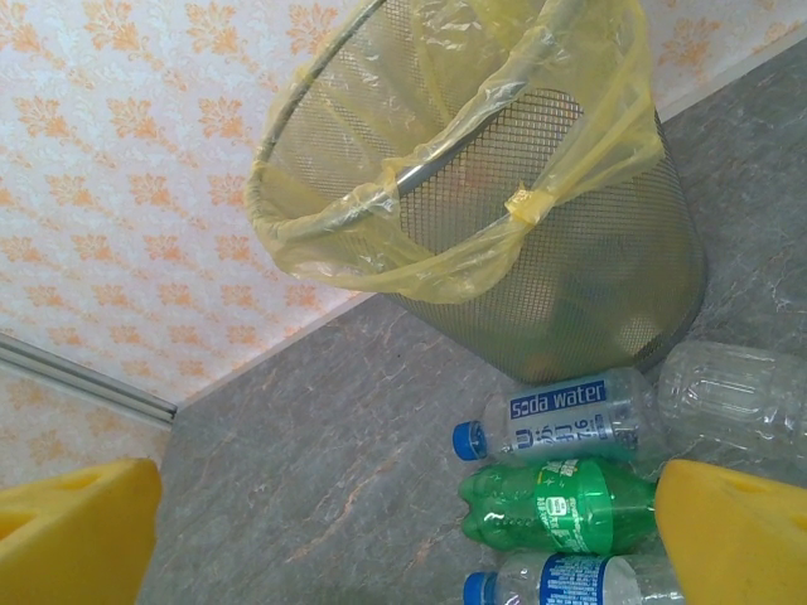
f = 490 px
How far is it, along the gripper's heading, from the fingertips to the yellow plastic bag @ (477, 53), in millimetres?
375 mm.
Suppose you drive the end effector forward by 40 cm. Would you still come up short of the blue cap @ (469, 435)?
No.
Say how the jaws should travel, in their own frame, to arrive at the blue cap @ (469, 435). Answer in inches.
Right: 2.0 in, down: 8.4 in and forward: 10.0 in.
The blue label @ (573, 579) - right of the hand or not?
Yes.
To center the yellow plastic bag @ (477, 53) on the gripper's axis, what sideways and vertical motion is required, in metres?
Right: 0.055 m and up: 0.077 m.
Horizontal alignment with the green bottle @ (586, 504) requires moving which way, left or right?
Right.
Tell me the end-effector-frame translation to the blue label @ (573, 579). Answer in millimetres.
Right: 99 mm, down: 211 mm and forward: 124 mm.
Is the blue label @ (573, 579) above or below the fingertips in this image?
Below.
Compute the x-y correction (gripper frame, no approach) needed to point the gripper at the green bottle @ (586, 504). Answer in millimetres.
Right: 113 mm and down: 182 mm.
